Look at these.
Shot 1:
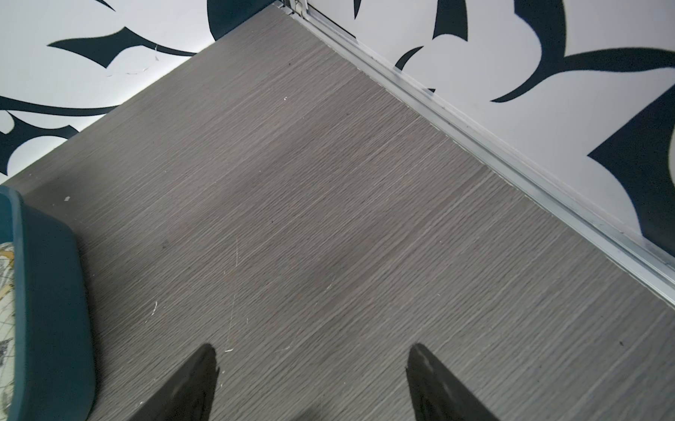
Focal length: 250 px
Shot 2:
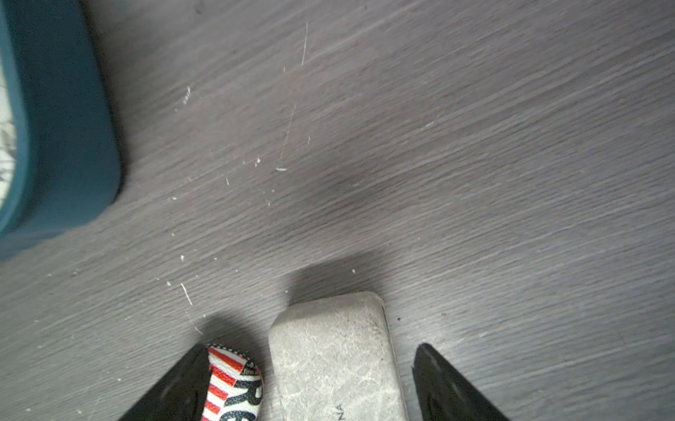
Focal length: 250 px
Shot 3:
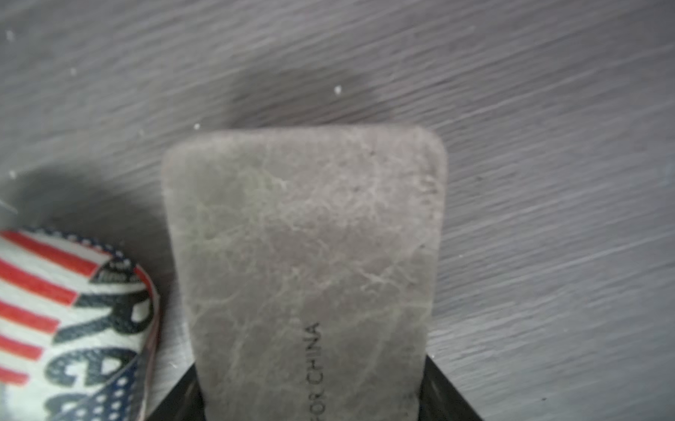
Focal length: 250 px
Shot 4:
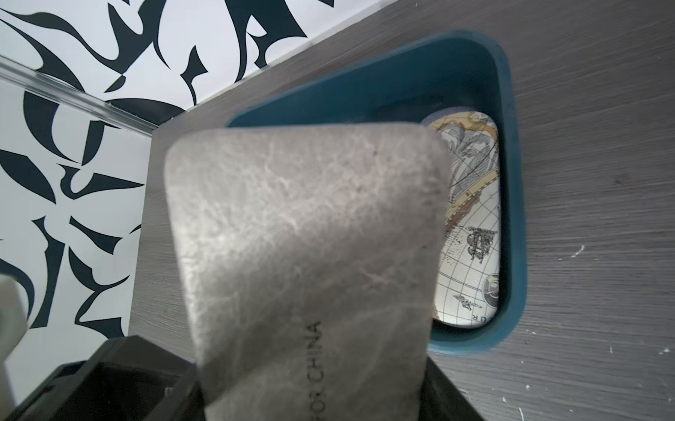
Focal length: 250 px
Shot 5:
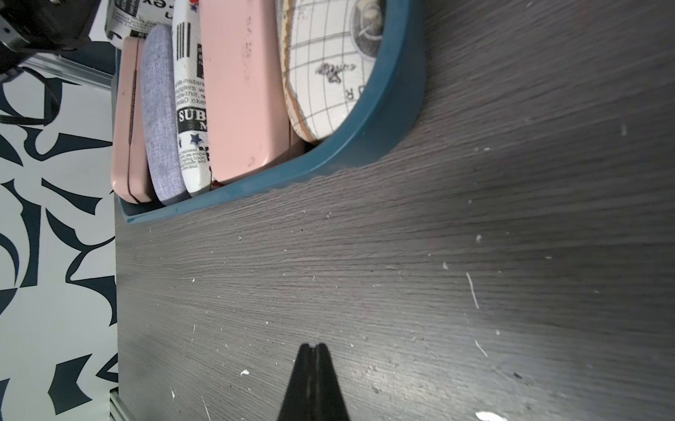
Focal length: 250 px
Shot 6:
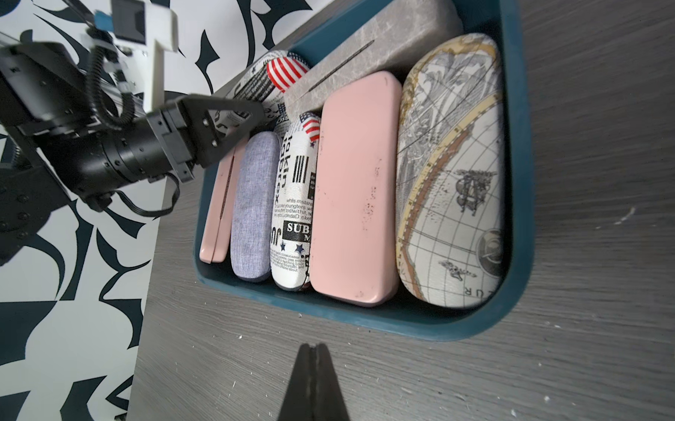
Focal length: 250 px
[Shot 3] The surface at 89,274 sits 0.068m from the camera.
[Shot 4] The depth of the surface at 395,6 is 0.350m.
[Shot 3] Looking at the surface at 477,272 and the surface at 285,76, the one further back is the surface at 477,272.
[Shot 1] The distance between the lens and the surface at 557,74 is 0.230m.
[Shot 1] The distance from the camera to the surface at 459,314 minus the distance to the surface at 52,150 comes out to -0.157m.
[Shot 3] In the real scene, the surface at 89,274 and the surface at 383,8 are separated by 0.115m, point to point.
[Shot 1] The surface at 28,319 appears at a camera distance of 0.164m.
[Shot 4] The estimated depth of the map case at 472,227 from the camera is 0.194m.
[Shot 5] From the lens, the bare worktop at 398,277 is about 0.157m away.
